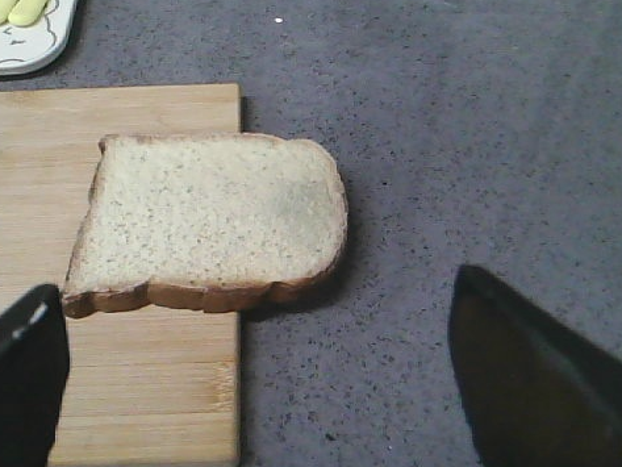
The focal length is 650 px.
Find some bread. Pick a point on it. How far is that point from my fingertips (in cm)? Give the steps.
Where the fingertips would meet: at (267, 324), depth ≈ 11.7 cm
Bread: at (216, 221), depth ≈ 33.1 cm
Forward = object depth - fingertip depth = 33.1 - 11.7 = 21.4 cm
Right of the fingertips ≈ -2.1 cm
Down from the fingertips ≈ 0.6 cm
Distance = √(forward² + right² + down²) = √(21.4² + (-2.1)² + 0.6²) = 21.5 cm
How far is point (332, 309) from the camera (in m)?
0.328
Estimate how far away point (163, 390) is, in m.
0.287
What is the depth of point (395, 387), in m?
0.299
